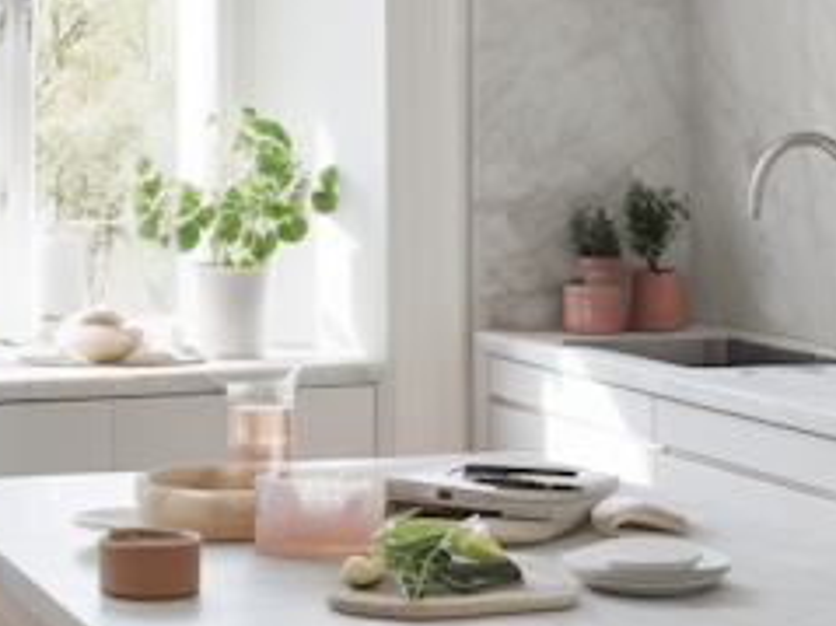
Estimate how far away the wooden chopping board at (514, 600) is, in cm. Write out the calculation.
Endpoints: (329, 605), (575, 580)
True span ≈ 21.9 cm
Span in pixels = √((575 − 329)² + (605 − 580)²) = 247 px
Focal length ≈ 2440 px
Depth = focal length × true span ÷ span in pixels = 2440 × 21.9 ÷ 247 = 216.3 cm
